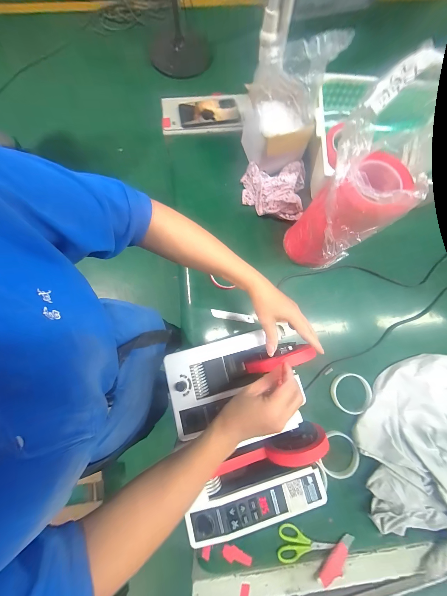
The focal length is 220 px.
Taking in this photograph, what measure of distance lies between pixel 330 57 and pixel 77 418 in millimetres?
715

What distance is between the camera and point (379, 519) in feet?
1.395

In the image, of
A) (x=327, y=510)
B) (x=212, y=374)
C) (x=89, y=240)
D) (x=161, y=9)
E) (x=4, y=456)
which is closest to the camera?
(x=4, y=456)

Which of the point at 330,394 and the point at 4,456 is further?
the point at 330,394

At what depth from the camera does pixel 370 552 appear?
425mm

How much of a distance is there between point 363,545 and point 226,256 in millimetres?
626

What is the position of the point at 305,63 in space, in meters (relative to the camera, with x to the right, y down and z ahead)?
(0.147, -0.419, 0.386)

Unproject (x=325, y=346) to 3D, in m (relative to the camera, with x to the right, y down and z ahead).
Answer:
(0.237, 0.112, 0.501)

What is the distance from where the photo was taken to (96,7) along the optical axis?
5.313 feet

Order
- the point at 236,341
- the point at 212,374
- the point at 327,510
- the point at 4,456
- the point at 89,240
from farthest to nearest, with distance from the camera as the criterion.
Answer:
the point at 327,510 → the point at 212,374 → the point at 236,341 → the point at 89,240 → the point at 4,456

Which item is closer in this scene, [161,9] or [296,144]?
[296,144]

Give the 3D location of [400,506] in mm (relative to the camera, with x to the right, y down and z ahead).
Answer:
(337, 396, 410)

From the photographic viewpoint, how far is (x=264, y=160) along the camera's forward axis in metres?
0.541

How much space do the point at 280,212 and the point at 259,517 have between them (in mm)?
580

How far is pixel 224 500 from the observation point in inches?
12.24

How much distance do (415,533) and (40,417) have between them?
2.286 ft

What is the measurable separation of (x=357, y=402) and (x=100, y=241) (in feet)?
1.864

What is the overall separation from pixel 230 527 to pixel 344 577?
31.6 centimetres

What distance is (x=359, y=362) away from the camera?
1.614 feet

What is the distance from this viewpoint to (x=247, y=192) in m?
0.562

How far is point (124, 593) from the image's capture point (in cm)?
101.9

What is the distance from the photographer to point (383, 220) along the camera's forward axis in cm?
33.9

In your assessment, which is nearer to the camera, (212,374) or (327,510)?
(212,374)
